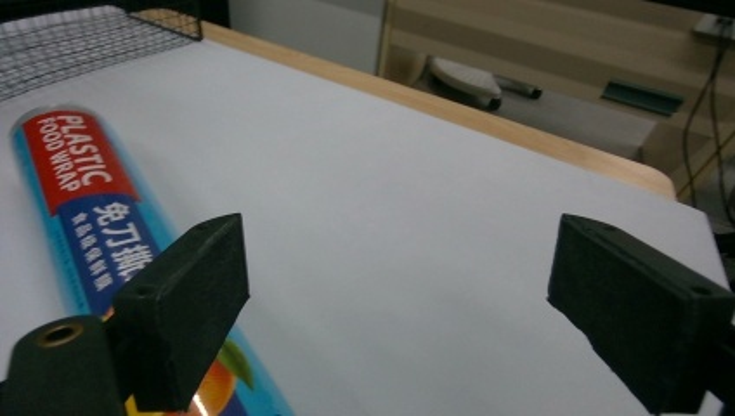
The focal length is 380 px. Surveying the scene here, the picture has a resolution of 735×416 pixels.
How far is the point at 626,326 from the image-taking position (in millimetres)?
73

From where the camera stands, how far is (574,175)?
0.352 metres

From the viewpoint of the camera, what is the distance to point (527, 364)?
0.671ft

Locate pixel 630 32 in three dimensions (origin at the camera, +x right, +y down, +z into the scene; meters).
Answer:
(0.760, -0.506, 1.078)

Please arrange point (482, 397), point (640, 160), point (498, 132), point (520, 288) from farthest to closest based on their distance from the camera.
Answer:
point (640, 160) → point (498, 132) → point (520, 288) → point (482, 397)

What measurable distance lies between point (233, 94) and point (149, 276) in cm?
37.2

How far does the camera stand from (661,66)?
42.65 inches

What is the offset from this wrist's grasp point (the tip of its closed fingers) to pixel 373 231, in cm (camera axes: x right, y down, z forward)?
(-0.4, 1.0, 15.6)

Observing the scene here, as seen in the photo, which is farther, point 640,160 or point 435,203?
point 640,160

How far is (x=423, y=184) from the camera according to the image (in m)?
0.317

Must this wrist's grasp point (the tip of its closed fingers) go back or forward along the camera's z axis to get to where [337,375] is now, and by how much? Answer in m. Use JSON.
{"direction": "forward", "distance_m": 0.076}

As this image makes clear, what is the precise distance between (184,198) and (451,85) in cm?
174.0

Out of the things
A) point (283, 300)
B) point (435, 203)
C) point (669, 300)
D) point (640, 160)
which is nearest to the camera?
point (669, 300)

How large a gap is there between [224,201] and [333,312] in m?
0.121

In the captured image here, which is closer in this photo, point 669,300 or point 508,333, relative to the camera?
point 669,300

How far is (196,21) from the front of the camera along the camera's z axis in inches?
19.77

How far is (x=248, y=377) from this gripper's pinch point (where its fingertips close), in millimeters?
79

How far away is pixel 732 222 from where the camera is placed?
122.2 centimetres

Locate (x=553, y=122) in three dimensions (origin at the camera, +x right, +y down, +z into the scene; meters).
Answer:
(0.865, -0.394, 1.735)

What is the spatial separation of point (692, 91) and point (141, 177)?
140.8 centimetres

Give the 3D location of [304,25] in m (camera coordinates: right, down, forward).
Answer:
(-0.248, -0.723, 1.488)

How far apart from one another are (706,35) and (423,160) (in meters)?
1.153

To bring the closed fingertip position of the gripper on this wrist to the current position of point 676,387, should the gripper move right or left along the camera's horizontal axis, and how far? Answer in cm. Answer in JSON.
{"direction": "right", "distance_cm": 4.4}

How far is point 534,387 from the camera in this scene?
196 mm

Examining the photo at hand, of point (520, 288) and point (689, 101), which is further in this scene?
point (689, 101)

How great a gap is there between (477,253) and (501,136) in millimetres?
223

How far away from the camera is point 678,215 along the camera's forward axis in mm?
323
